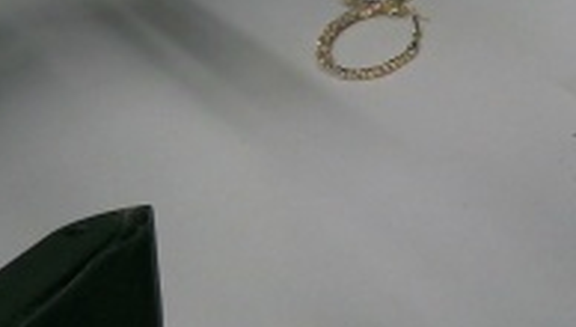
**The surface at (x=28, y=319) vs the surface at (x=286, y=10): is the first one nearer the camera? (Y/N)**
Y

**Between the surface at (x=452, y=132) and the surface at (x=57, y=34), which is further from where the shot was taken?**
surface at (x=57, y=34)

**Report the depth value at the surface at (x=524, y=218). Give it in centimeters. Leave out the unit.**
17.7

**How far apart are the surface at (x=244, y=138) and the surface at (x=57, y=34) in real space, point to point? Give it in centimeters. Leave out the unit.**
15.8

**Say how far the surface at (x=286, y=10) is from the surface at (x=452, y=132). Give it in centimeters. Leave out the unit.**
11.7

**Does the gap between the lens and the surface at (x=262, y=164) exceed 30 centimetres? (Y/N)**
N

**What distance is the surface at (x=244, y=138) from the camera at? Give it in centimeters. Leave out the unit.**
24.6

